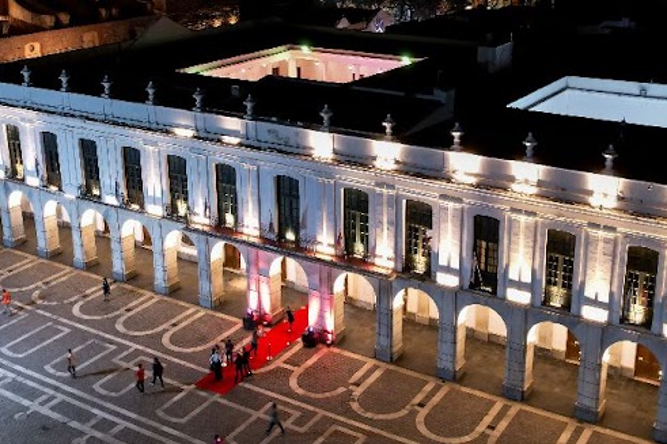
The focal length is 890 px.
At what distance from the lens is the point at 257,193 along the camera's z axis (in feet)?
149

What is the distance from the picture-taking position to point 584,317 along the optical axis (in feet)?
122

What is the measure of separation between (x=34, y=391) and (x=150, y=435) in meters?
7.07

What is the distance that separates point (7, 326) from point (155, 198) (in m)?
10.2

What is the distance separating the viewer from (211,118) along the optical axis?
4576 cm

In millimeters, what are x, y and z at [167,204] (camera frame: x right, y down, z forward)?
(-8987, -1004, 49141)

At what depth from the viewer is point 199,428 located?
3976 cm

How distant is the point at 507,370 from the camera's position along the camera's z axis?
133ft

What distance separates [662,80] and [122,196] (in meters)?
32.7

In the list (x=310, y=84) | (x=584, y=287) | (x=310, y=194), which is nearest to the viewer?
(x=584, y=287)

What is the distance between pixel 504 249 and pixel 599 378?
6.76m

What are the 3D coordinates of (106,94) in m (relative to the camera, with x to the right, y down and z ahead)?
(-12.43, -7.04, 49.24)

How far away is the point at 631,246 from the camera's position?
3545cm

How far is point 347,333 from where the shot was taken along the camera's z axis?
47416 mm

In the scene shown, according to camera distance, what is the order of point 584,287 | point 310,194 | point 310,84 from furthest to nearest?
point 310,84, point 310,194, point 584,287

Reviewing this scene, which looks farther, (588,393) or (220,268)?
(220,268)

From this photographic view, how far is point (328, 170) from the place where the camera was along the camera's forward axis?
4216cm

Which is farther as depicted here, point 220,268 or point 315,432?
point 220,268

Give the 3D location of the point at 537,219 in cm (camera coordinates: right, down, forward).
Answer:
(856, -12, 3716)

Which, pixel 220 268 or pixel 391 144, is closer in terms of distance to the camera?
pixel 391 144

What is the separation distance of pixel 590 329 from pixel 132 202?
2649 centimetres

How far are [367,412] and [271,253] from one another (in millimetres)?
10071
